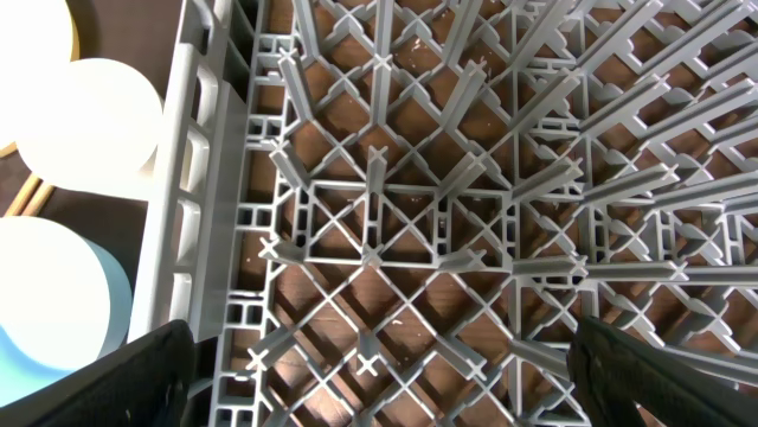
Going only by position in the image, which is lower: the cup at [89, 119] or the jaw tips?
the jaw tips
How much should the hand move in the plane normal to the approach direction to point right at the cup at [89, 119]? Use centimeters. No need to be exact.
left: 16 cm and up: 3 cm
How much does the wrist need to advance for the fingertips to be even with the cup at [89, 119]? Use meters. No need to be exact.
0.14 m
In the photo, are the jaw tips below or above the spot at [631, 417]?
above
